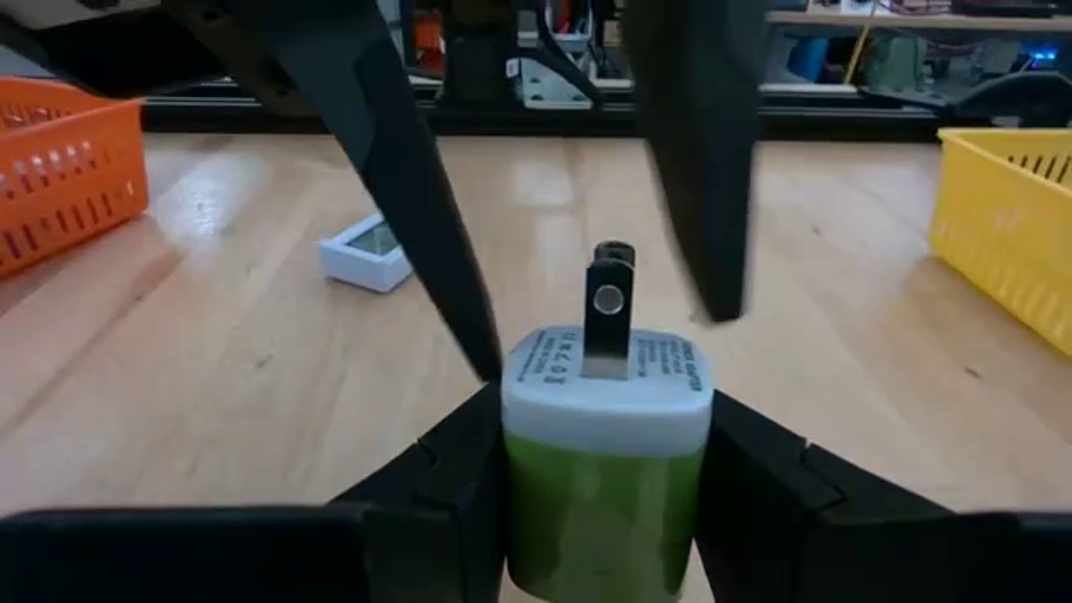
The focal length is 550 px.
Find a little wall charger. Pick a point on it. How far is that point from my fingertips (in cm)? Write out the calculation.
Where the fingertips would meet: at (594, 394), depth ≈ 10.9 cm
Little wall charger: at (603, 438), depth ≈ 7.4 cm
Forward = object depth - fingertip depth = 7.4 - 10.9 = -3.5 cm
Right of the fingertips ≈ -0.2 cm
Down from the fingertips ≈ 0.0 cm
Total distance = √(forward² + right² + down²) = √((-3.5)² + (-0.2)² + 0.0²) = 3.5 cm
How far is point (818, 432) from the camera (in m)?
0.171
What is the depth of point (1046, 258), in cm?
20.4
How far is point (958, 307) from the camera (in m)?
0.232
